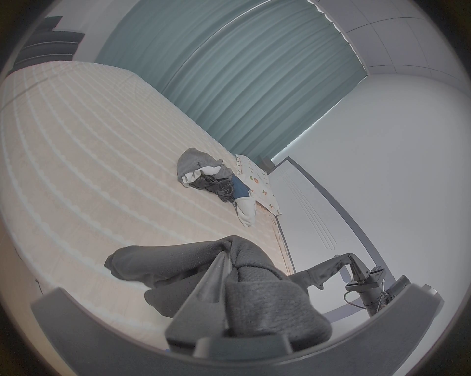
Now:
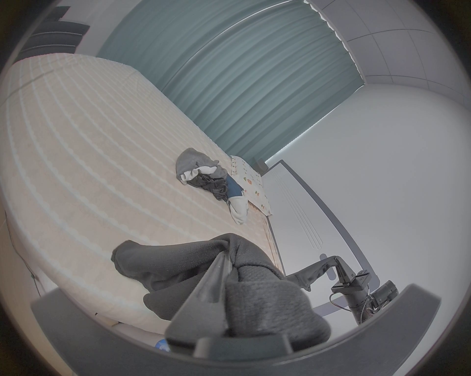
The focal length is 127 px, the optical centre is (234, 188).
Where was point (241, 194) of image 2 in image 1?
[247, 194]
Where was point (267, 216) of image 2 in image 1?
[276, 216]
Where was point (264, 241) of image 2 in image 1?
[274, 243]
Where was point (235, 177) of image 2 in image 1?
[240, 177]
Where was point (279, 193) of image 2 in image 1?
[287, 192]
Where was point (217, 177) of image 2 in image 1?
[221, 177]
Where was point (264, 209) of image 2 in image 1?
[272, 208]
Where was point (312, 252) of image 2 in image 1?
[325, 253]
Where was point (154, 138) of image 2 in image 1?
[153, 139]
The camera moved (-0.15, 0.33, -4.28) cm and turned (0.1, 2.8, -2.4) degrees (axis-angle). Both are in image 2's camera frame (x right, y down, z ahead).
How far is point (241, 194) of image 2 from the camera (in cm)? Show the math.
Same point in image 1: (247, 194)
Lens distortion: small
Corrected for the turn = (247, 194) rotated by (-0.1, -2.8, 2.4) degrees = (240, 195)
Disparity in x = 240 - 241 = -1 px, too small to triangulate
Depth by eye: about 70.3 cm
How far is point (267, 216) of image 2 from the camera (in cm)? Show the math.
Same point in image 1: (276, 216)
Lens distortion: small
Corrected for the turn = (276, 216) rotated by (-0.1, -2.8, 2.4) degrees = (268, 217)
Disparity in x = 268 - 267 = 1 px, too small to triangulate
Depth by eye: about 107.7 cm
